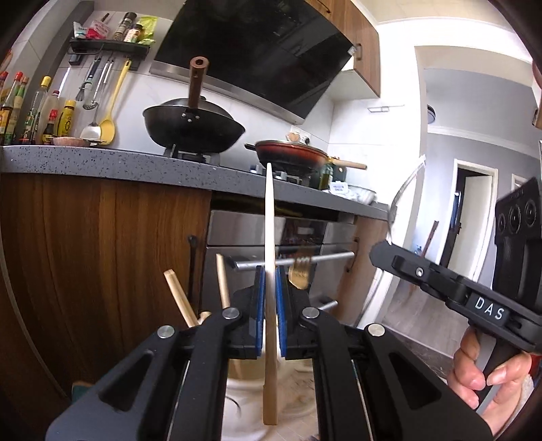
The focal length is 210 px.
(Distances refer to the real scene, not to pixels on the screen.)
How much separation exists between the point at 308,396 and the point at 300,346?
17.0cm

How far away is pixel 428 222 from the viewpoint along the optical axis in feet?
8.78

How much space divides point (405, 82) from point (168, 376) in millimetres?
1543

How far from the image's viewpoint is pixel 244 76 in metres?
0.82

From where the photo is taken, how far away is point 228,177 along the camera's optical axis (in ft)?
1.24

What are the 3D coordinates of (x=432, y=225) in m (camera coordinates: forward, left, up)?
(2.636, -2.680, -0.040)

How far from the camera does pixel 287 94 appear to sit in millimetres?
971

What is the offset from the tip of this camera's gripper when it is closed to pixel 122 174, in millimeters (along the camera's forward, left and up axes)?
(129, 227, 109)

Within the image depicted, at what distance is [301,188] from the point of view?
1.652ft

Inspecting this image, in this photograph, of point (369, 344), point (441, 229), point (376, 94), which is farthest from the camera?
point (441, 229)

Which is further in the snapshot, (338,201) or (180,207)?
(338,201)

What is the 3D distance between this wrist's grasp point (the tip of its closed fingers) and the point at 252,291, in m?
0.03

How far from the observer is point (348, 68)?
882 mm

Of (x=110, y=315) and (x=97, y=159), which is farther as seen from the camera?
(x=110, y=315)

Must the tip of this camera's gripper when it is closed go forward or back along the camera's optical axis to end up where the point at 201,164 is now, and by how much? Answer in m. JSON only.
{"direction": "forward", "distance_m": 0.210}

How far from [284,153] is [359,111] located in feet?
2.84

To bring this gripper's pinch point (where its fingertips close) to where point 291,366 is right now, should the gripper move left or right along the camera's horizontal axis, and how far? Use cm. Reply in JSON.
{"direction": "right", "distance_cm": 2.2}

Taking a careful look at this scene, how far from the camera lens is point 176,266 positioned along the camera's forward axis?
38.3cm

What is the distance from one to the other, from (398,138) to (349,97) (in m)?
0.49

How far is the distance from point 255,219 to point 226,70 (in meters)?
0.76

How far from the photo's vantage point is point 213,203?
421 millimetres

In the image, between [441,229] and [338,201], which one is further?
[441,229]

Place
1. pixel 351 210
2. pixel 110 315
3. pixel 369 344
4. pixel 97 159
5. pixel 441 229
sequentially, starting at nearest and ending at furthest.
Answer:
pixel 369 344 → pixel 97 159 → pixel 110 315 → pixel 351 210 → pixel 441 229

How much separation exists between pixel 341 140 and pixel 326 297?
1.07 m

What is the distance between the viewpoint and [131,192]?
29.9 centimetres

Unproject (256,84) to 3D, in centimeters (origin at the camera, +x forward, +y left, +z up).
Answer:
(87.2, 5.7, 68.6)

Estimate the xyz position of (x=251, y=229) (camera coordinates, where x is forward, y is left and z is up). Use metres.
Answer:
(0.478, 0.038, -0.016)
